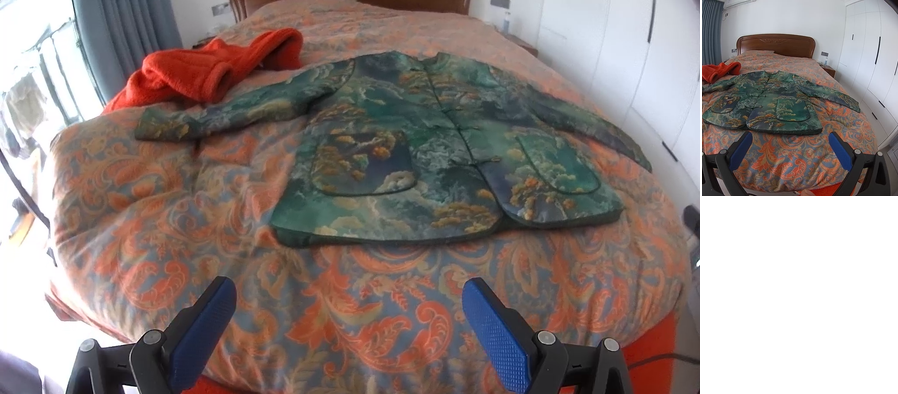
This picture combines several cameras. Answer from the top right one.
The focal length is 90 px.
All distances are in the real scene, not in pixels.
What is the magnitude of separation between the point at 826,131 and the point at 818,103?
0.201 meters

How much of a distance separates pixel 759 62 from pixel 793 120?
1.143 m

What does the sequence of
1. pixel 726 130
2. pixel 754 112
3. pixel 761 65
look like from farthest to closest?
pixel 761 65 → pixel 754 112 → pixel 726 130

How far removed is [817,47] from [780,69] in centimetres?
157.6

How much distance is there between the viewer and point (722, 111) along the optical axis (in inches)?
11.66

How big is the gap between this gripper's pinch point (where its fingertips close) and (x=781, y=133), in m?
0.211

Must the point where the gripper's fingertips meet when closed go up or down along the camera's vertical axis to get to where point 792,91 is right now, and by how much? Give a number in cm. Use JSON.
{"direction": "up", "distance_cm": 8.5}

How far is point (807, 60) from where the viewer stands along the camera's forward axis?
1.711 meters

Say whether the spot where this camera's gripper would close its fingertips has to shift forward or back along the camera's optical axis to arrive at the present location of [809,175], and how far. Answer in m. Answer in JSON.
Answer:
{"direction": "forward", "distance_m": 0.078}

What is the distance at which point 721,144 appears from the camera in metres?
0.203

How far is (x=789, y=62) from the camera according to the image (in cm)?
130.7

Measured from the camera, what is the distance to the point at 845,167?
2.52 inches

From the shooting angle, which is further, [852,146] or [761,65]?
[761,65]

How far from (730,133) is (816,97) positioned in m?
0.498

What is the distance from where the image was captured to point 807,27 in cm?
174.3

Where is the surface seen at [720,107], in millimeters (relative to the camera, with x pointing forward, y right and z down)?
(311, -365, 37)

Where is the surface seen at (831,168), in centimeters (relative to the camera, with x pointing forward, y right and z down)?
(22.1, 11.0, 21.8)

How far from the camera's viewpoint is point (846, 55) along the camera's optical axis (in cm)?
192.1

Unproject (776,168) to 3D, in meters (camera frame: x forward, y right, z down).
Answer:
(0.214, -0.066, 0.210)

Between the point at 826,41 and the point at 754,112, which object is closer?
the point at 754,112

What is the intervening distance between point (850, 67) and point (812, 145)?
2.061m

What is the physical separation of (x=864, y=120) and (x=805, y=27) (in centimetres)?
221.3

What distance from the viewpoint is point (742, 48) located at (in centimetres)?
162.5

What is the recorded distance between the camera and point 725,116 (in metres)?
0.284

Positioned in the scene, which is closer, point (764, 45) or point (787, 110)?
point (787, 110)

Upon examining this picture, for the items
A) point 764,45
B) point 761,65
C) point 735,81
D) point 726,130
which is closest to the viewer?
point 726,130

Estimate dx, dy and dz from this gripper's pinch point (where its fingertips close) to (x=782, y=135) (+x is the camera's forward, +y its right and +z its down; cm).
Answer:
(18.4, -4.8, 9.0)
